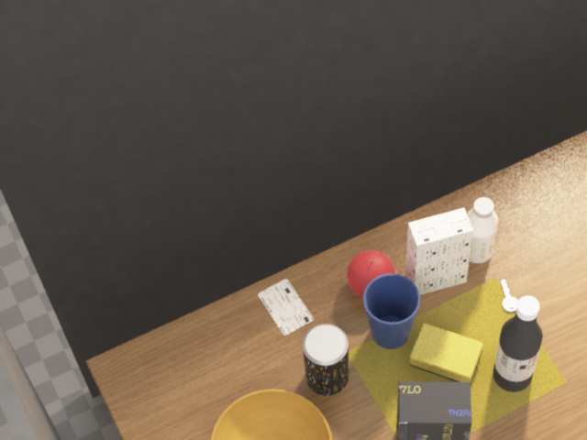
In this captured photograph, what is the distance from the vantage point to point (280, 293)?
2158 mm

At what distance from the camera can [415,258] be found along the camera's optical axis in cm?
203.7

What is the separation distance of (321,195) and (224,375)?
2.077 feet

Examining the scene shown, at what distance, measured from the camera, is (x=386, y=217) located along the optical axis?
2.835 meters

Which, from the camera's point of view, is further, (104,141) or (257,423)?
(104,141)

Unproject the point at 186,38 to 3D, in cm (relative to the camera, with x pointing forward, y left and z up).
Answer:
(205.8, 16.1, 27.5)

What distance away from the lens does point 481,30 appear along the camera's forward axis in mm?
2428

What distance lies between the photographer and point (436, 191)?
9.329ft

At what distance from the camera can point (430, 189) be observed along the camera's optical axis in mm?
2825

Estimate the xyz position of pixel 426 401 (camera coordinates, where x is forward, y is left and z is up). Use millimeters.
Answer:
(1862, -182, -247)

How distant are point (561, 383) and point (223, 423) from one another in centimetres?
51.4

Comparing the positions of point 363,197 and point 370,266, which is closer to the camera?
point 370,266

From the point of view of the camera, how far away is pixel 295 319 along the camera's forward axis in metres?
2.134

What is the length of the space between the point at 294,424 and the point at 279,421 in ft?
0.080

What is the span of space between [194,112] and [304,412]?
53.3 cm

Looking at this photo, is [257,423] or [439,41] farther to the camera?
[439,41]

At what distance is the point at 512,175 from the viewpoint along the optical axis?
2.250 metres

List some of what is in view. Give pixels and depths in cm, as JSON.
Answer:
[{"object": "box", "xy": [434, 411], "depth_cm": 185.4}, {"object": "cup", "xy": [391, 307], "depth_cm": 210.6}]
